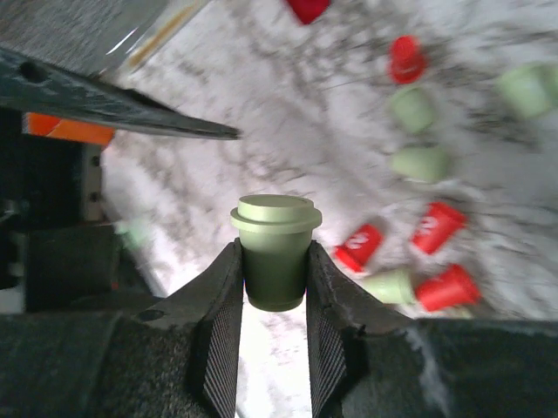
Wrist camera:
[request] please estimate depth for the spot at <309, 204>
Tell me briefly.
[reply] Somewhere near 5.0in.
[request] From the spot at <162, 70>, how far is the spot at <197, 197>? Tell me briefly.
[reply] Estimated: 8.8in.
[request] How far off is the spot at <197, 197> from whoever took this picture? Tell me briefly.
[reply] About 17.3in from the camera.
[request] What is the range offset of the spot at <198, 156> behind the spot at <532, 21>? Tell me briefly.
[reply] Something like 5.4in.
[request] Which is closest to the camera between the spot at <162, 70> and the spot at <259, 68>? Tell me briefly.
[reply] Should be the spot at <259, 68>.
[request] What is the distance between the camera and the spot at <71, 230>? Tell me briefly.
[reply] Roughly 6.7in.
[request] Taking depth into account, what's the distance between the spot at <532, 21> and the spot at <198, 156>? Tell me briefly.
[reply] Best guess: 15.1in.
